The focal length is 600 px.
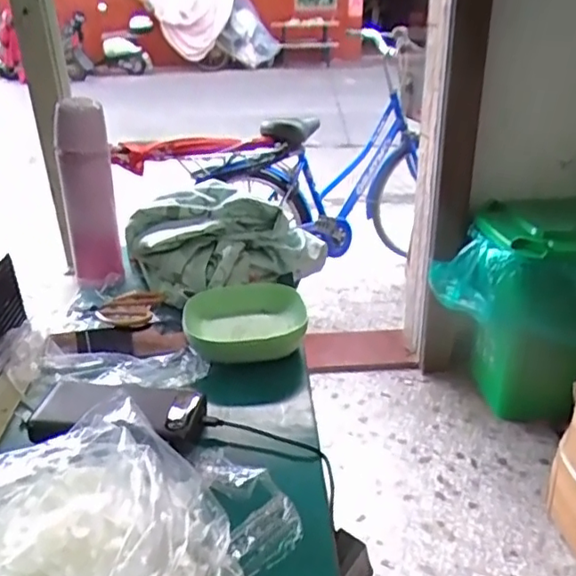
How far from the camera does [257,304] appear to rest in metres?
0.756

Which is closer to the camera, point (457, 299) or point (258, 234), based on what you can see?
point (258, 234)

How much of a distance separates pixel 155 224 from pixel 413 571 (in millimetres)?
926

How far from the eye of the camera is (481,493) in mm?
1454

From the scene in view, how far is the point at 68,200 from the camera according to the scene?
791mm

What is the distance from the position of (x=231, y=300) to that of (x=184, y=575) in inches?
15.84

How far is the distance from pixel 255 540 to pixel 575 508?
105.6 cm

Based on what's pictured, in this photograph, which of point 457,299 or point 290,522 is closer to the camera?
point 290,522

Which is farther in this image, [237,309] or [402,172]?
[402,172]

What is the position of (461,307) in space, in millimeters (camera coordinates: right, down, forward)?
(461, 52, 1592)

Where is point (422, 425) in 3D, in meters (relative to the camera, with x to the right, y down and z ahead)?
(0.373, 0.383, 1.660)

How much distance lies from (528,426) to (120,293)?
130.2 centimetres

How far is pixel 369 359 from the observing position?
1972 millimetres

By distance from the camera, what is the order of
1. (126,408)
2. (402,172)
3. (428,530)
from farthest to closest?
1. (402,172)
2. (428,530)
3. (126,408)

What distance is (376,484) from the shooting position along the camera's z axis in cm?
147.2

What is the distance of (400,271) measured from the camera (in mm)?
2761

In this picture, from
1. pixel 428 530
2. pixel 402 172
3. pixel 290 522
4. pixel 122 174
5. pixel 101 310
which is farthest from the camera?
pixel 402 172

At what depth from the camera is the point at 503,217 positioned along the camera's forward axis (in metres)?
1.561

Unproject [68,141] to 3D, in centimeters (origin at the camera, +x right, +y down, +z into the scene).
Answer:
(-27.2, -18.2, 74.5)

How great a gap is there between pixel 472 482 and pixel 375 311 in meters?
0.883

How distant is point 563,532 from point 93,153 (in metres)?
1.255

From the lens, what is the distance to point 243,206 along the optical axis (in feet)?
2.714

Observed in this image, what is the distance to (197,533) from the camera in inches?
16.89
